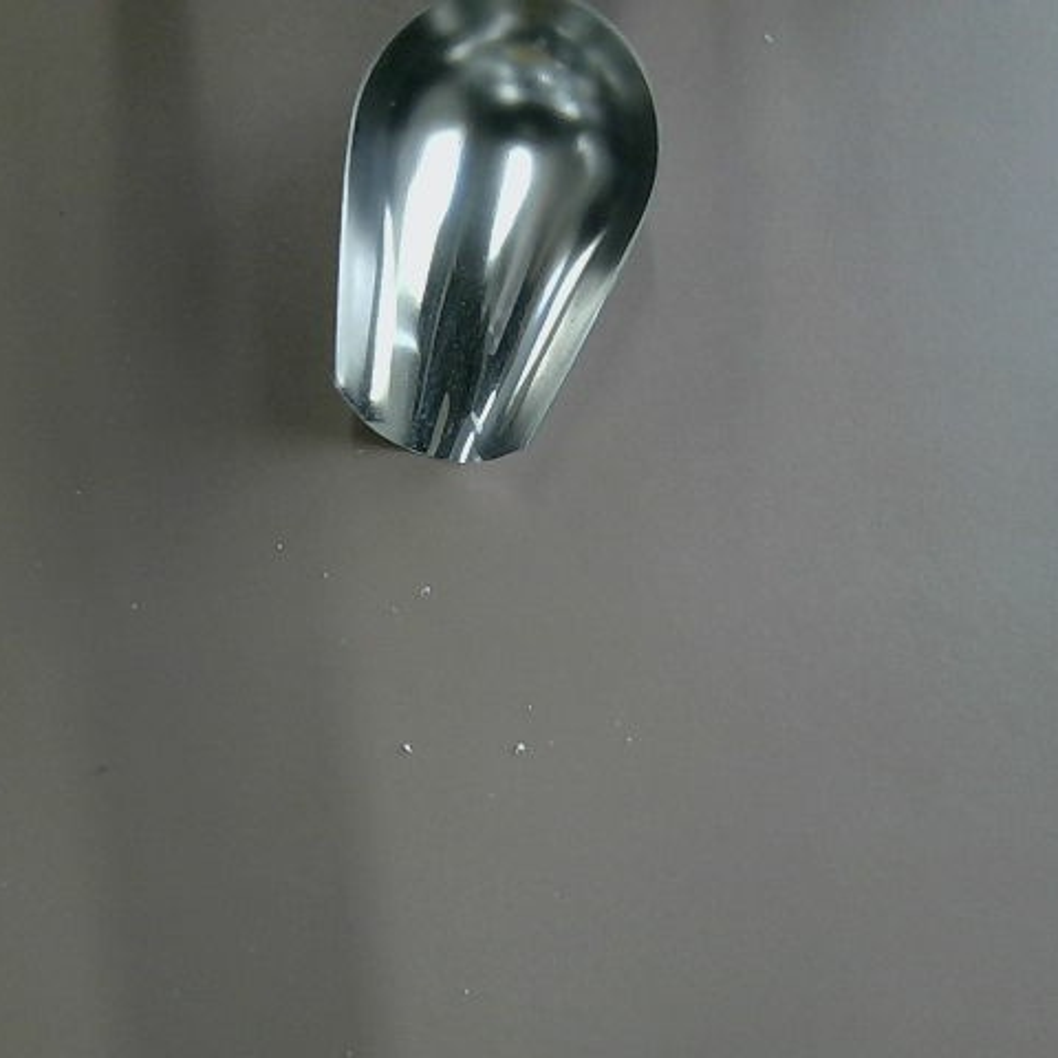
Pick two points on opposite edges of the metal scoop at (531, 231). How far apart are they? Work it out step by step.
Physical size ~ 9.4 cm
Edge pixels: (339, 219), (636, 239)
Apparent size = sqrt((636 - 339)**2 + (239 - 219)**2) = 298 px
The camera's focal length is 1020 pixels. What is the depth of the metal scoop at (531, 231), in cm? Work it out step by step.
Distance from the camera = focal length * physical size / apparent size = 1020 * 9.4 / 298 = 32.2 cm
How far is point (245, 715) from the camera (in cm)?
35.4
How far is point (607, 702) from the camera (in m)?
0.357
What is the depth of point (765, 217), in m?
0.357
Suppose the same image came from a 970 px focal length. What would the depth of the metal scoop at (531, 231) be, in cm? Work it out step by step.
Distance from the camera = focal length * physical size / apparent size = 970 * 9.4 / 298 = 30.6 cm
